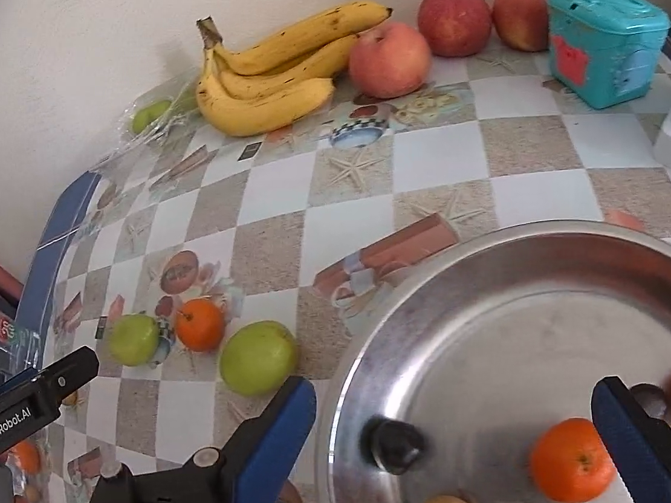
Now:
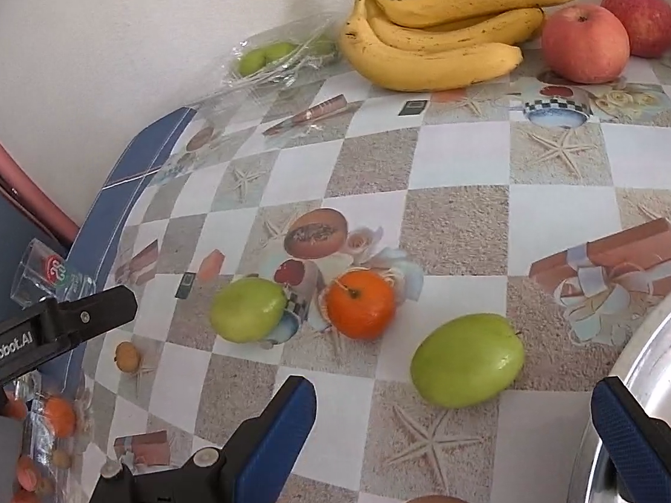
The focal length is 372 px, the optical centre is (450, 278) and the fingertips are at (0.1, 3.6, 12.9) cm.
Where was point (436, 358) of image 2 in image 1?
[229, 360]
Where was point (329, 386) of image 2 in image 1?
[189, 391]
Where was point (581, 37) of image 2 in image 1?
[373, 59]
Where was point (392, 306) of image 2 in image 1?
[220, 324]
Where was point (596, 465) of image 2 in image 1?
[337, 443]
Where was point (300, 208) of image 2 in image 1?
[169, 253]
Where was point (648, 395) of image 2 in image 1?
[404, 379]
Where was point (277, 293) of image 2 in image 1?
[151, 324]
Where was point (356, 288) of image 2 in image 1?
[189, 313]
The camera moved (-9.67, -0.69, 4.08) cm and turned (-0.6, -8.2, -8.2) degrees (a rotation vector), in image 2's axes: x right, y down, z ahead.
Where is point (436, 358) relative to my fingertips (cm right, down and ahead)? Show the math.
In image 1: (229, 360)
Lens distortion: too large to triangulate
Depth by eye ≈ 15.4 cm
Right of the camera = (x − centre x) × depth ÷ focal length = (436 − 450) × 15.4 ÷ 372 = -0.6 cm
Down from the camera = (y − centre y) × depth ÷ focal length = (358 − 278) × 15.4 ÷ 372 = 3.3 cm
From the fingertips = (right, down, depth) − fingertips = (-0.6, 3.3, 15.4) − (0.1, 3.6, 12.9) = (-0.7, -0.3, 2.5) cm
Is that point where the fingertips would close? no
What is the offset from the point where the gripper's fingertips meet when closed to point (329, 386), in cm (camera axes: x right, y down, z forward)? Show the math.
In image 1: (189, 391)
Lens distortion: too large to triangulate
Depth by eye ≈ 19.4 cm
Right of the camera ≈ -6.8 cm
Down from the camera ≈ 6.0 cm
From the fingertips = (right, down, depth) − fingertips = (-6.8, 6.0, 19.4) − (0.1, 3.6, 12.9) = (-6.9, 2.4, 6.5) cm
Is that point where the fingertips would close? no
